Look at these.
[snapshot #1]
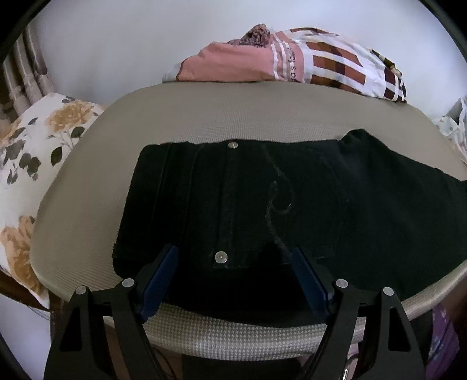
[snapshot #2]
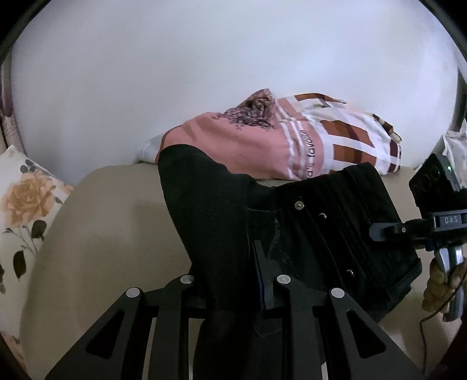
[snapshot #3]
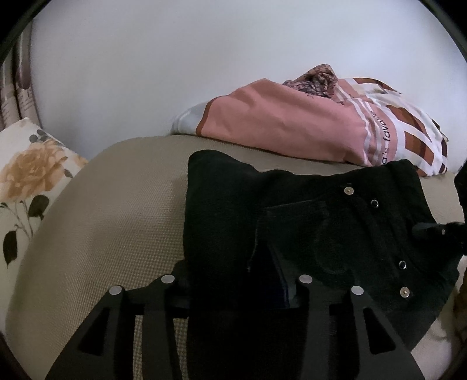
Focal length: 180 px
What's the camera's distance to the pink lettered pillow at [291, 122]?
23.4 cm
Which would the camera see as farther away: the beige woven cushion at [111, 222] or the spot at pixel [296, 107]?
The spot at pixel [296, 107]
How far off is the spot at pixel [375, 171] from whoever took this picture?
14.8 cm
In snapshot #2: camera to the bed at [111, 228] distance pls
25.1 cm
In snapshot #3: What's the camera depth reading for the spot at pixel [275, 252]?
10.6 cm
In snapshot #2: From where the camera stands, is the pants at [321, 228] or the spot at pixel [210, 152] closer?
The pants at [321, 228]
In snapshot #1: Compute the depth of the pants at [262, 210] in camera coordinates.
14.9 cm
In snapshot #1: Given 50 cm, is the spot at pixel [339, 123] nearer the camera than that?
Yes
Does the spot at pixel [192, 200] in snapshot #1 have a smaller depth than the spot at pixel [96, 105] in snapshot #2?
Yes
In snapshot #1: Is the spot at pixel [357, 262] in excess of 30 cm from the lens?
No
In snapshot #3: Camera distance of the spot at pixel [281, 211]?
13.8 cm
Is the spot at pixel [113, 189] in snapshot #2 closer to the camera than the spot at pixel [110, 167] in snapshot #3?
No
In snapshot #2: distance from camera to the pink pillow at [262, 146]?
31.1 cm
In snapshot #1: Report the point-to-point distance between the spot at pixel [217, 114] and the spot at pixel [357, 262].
30.4 cm
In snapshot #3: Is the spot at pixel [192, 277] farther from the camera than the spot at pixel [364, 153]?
No
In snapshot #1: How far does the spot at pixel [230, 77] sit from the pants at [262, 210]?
38.2 cm
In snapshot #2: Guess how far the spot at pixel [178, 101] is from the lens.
39.4 cm
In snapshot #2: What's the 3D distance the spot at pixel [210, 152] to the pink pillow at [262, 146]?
10.0 cm
